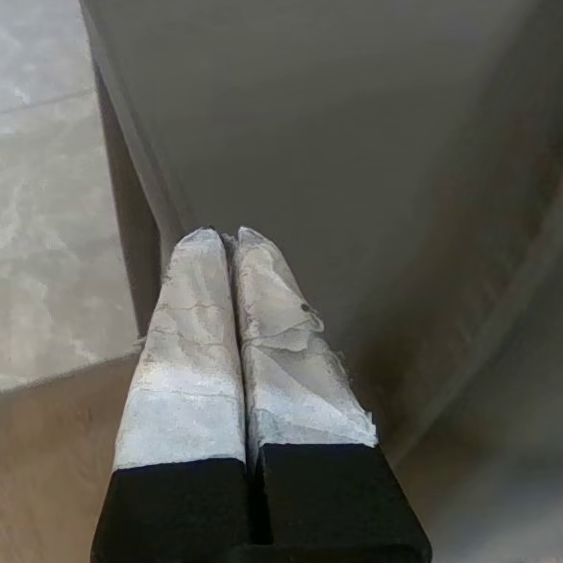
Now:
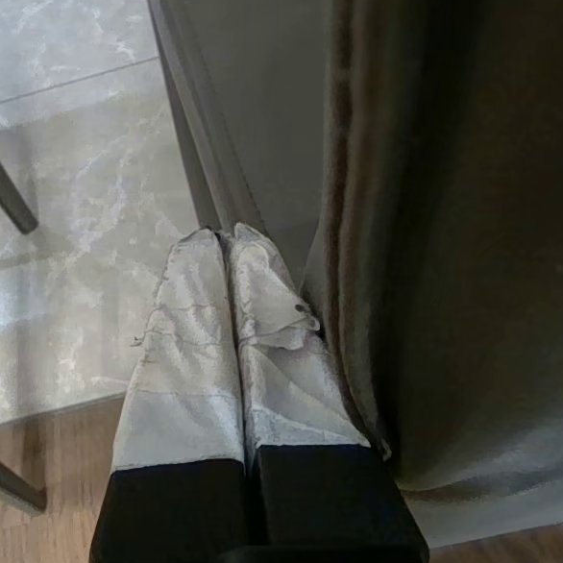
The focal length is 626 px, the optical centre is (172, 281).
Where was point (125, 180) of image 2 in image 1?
[18, 204]
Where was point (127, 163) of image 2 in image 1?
[20, 190]
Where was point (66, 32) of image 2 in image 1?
out of view
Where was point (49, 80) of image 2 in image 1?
out of view
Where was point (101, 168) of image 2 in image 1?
out of view
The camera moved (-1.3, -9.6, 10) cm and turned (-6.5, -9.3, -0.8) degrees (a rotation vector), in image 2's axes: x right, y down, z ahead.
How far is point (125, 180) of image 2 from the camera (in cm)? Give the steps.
Match in image 1: (18, 204)
Lens distortion: small
Corrected for the turn = (18, 204) rotated by (6.5, 9.3, 0.8) degrees = (122, 132)
Parallax in y = 132 - 180 = -48 px
Pixels from centre = 132 - 281 = -149 px
Depth = (focal length * move down - pixels from centre * move ahead) / parallax = (626 * (-9.6) - (-149) * 10) / (-48) = (-6009.6 - (-1490)) / (-48) = -4519.6 / (-48) = 94.2 cm
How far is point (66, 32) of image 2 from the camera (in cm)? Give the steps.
Match in image 1: out of view, so can't triangulate
Estimated depth ~ 109.8 cm
